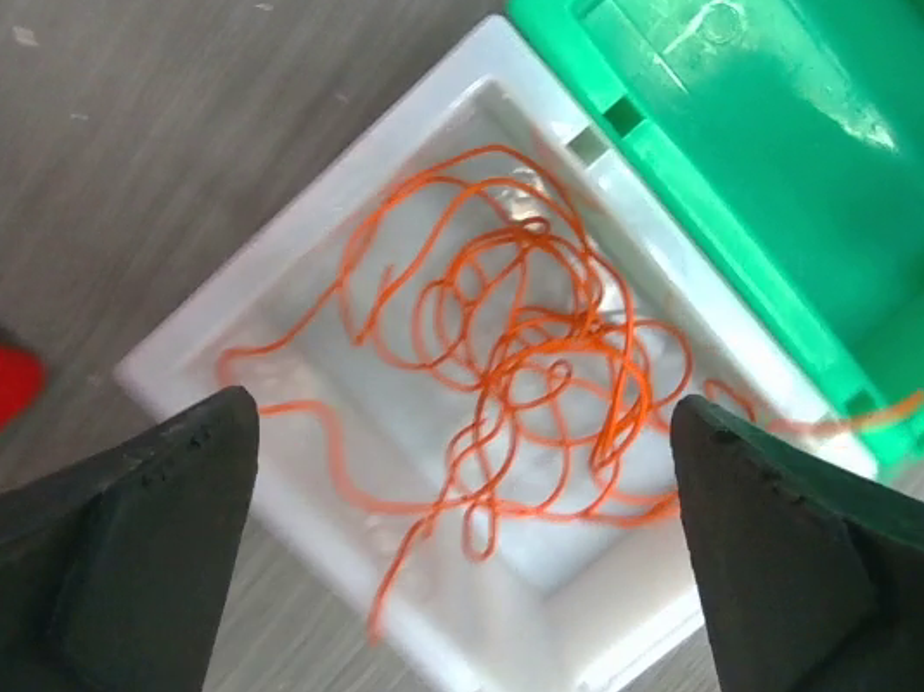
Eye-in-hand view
Test item: indicate whether the white tray seen at 532,628 is located left or right of the gripper.

Right

How far is the green bin seen at 888,73 beyond where the jaws currently end, along the gripper axis?

~0.127 m

In this picture, the green bin seen at 888,73 is left of the gripper or right?

Right

